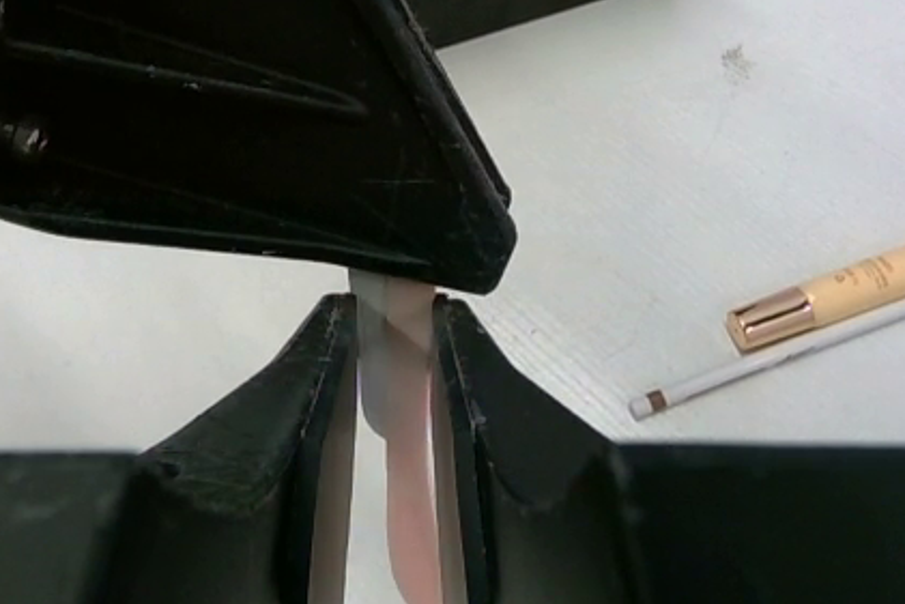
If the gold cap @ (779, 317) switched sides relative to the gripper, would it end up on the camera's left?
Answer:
Yes
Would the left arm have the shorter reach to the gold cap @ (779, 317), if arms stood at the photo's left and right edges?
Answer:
No
